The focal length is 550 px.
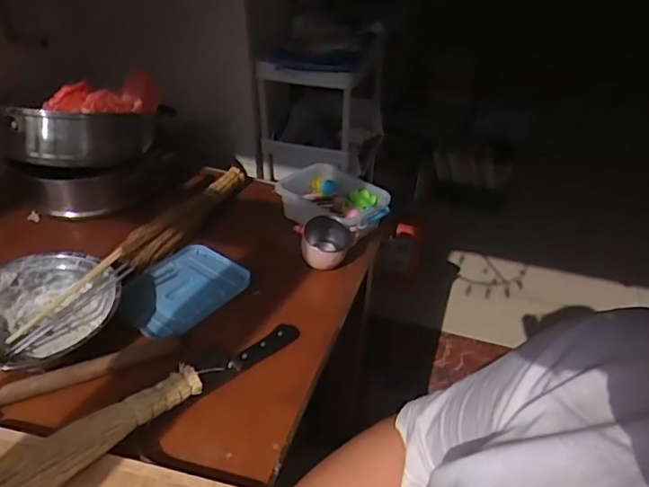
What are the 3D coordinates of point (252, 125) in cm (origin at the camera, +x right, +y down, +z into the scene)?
(-17.6, -28.7, 133.6)

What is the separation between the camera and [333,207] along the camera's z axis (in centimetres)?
111.1

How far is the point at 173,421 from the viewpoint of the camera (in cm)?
71.4

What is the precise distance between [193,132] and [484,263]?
1286 mm

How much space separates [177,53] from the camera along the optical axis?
1.17 meters

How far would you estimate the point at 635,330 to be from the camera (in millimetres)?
266

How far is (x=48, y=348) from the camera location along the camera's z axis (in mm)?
820

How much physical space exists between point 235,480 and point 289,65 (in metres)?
0.80

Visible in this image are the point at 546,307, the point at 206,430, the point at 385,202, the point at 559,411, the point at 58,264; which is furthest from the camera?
the point at 546,307

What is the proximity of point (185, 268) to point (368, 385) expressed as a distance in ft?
2.47

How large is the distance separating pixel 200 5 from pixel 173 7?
6.1 cm

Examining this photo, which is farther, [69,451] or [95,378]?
[95,378]

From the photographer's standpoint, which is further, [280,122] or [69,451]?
[280,122]

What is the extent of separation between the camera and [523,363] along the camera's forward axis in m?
0.31

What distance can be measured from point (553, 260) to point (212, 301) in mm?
1783

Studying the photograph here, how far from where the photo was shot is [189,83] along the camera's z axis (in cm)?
124.0

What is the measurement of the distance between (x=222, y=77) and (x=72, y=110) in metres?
0.36

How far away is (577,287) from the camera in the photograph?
6.373ft

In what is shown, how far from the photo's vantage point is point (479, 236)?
2.25 m

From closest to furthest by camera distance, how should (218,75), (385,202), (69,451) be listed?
(69,451) < (385,202) < (218,75)

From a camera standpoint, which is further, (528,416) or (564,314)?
(564,314)

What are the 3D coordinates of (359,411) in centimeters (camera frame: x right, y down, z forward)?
(9.2, 44.7, 146.7)

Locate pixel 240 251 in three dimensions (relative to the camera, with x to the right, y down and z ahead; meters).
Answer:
(-0.152, 0.014, 0.995)
